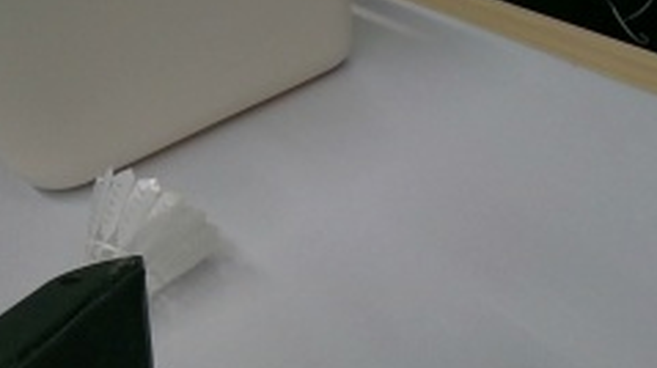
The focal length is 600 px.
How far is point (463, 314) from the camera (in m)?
0.271
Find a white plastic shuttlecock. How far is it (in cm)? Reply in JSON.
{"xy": [144, 223], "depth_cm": 25.8}
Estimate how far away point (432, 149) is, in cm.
36.3
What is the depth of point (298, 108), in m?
0.404
